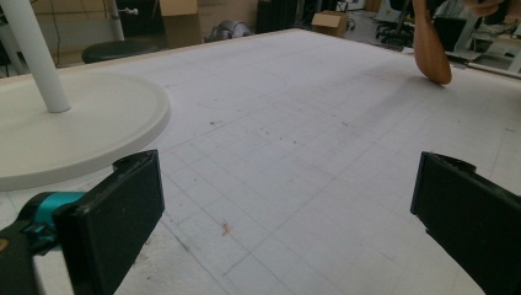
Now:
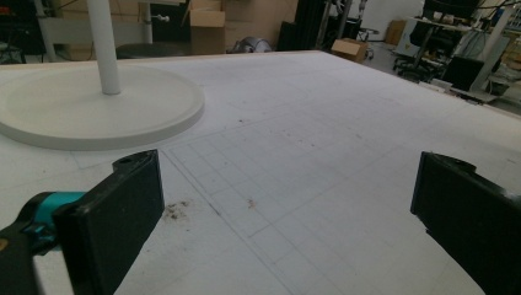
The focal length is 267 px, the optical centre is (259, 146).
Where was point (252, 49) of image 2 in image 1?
[230, 34]
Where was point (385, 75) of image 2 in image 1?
[367, 47]
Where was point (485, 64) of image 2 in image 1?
[468, 21]
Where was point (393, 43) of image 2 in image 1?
[374, 10]
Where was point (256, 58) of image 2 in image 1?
[228, 46]
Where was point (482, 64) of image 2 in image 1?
[464, 22]
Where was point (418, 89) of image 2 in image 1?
[403, 58]
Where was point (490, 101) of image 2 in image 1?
[475, 59]
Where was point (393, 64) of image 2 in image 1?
[376, 32]
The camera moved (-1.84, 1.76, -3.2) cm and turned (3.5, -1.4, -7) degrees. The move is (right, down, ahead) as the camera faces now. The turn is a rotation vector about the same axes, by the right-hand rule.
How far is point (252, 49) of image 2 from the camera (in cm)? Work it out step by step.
Match in image 1: (230, 34)
Lens distortion: small
Without the rotation = (230, 34) rotated by (-3.5, 1.4, 7) degrees = (250, 51)
Disparity in x = 250 − 252 = -2 px, too small to triangulate
Depth by eye ≈ 253.6 cm
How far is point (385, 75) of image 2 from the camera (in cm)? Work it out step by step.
Match in image 1: (367, 47)
Lens distortion: small
Without the rotation = (367, 47) rotated by (-3.5, 1.4, 7) degrees = (383, 78)
Disparity in y = 78 − 75 = 3 px, too small to triangulate
Depth by eye ≈ 67.3 cm
